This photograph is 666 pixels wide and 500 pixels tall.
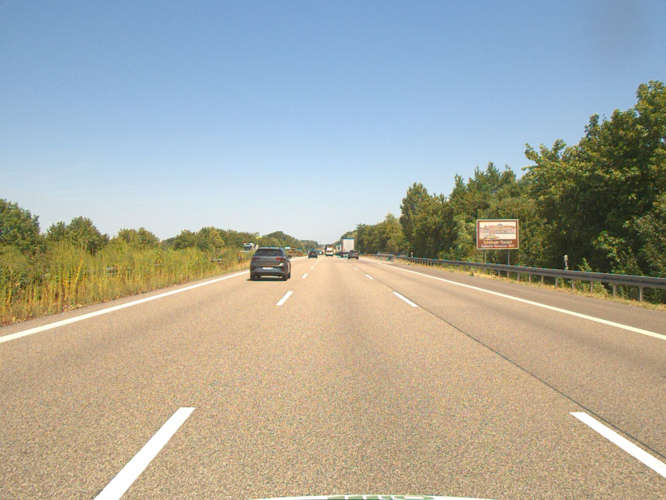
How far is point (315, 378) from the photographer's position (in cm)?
792

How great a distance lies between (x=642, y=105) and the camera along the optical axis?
99.8 feet

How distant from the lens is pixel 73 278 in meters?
19.6

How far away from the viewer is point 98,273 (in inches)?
888

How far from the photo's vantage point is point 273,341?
1110 centimetres

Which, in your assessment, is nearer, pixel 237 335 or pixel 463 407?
pixel 463 407

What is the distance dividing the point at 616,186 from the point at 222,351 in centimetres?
2712

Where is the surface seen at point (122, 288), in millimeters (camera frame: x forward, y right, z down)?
(21051, -6547, 1156)

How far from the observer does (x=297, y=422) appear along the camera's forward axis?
19.5 ft

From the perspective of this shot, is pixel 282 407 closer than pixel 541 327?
Yes

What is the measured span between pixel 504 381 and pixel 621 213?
2722 centimetres

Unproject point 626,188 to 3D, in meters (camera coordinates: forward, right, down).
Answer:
(31.70, 13.97, -2.78)

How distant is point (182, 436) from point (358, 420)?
5.03ft

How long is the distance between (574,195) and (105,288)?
25.1 meters

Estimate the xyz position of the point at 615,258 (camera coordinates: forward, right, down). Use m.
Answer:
(33.26, 14.07, 0.39)

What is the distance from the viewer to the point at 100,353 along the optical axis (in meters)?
9.70

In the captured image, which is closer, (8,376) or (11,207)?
(8,376)

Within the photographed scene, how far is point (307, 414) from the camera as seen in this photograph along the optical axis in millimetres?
6220

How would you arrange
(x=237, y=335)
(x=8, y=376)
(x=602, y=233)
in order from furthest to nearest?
1. (x=602, y=233)
2. (x=237, y=335)
3. (x=8, y=376)

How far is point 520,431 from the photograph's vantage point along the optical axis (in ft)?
19.2

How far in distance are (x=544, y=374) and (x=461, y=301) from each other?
12.0 metres

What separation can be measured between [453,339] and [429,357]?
209cm

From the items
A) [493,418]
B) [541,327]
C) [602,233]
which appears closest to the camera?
[493,418]
